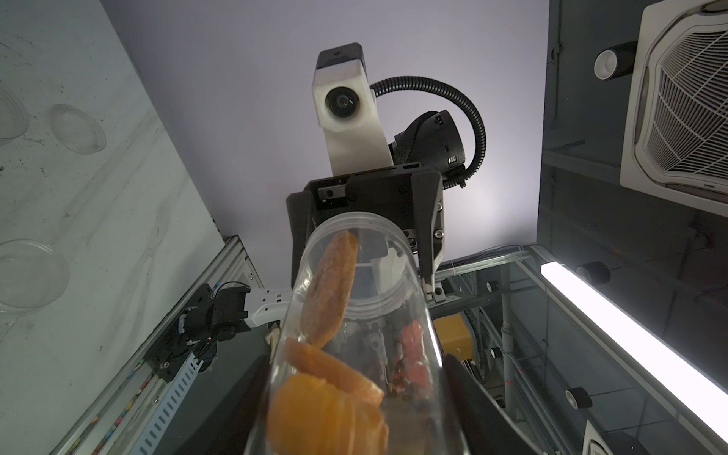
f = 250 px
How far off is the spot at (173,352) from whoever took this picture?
Approximately 483 millimeters.
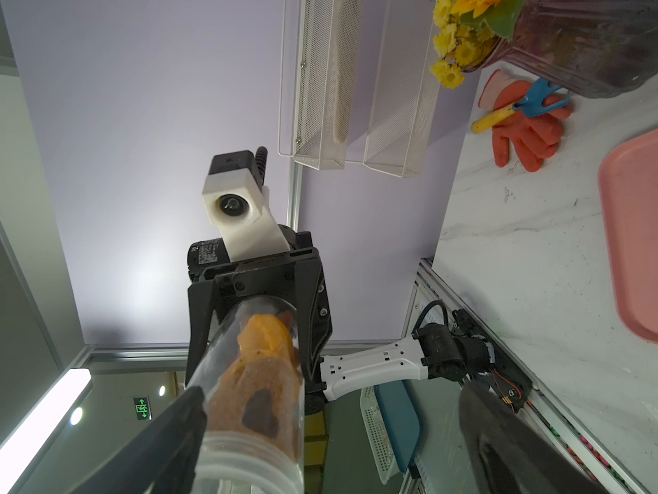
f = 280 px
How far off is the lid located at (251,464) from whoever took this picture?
Approximately 100 millimeters.
